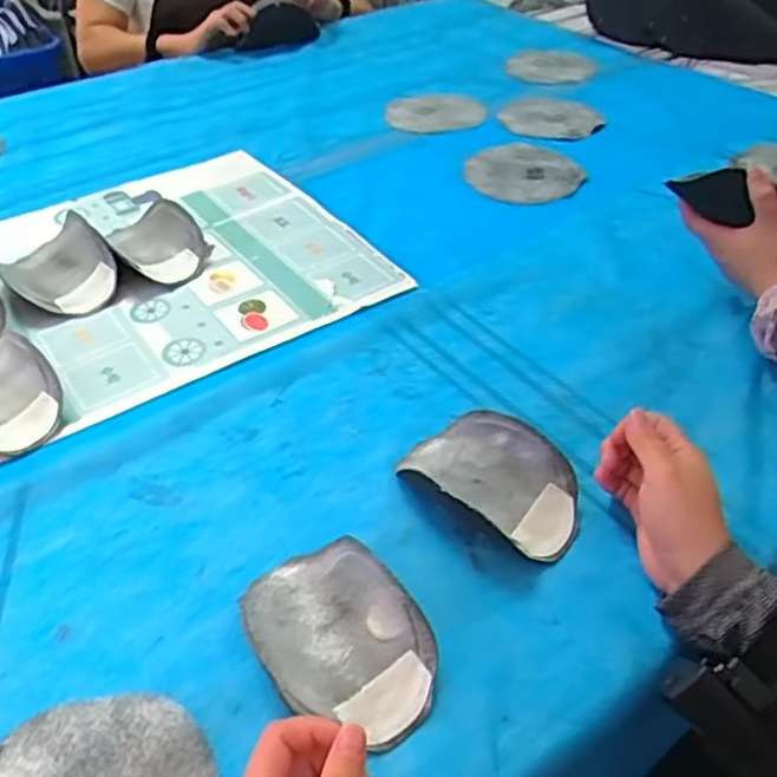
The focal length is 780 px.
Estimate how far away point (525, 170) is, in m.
1.012
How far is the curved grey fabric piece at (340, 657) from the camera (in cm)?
48.9
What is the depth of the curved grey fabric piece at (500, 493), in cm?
58.8
